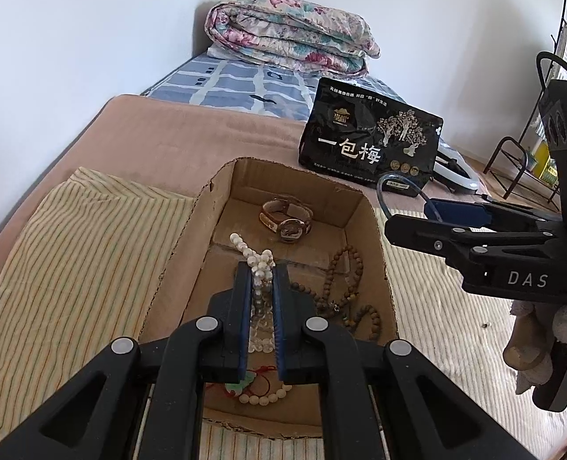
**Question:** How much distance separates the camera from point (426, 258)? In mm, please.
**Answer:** about 364mm

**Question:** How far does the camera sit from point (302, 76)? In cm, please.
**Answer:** about 99.3cm

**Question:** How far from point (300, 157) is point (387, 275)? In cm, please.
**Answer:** about 27.8cm

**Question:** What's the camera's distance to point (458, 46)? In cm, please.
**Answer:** about 131.9cm

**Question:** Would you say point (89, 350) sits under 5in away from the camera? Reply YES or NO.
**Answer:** NO

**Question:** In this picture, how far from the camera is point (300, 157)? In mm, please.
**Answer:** about 451mm

